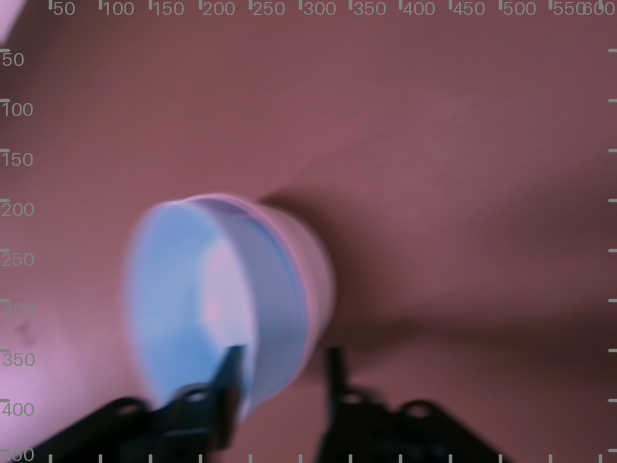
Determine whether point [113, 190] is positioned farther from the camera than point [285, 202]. Yes.
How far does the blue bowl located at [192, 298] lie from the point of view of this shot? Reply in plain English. 0.239 m.
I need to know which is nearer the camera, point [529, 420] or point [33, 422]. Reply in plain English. Looks like point [529, 420].
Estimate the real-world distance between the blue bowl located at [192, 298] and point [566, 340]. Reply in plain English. My estimate is 0.206 m.
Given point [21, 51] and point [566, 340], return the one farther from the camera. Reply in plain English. Point [21, 51] is more distant.
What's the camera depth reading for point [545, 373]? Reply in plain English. Looks like 0.177 m.
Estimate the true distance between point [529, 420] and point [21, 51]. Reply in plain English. Estimated: 0.529 m.
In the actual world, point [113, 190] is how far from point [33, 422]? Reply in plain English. Roughly 0.349 m.
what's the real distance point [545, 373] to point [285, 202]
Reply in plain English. ~0.167 m
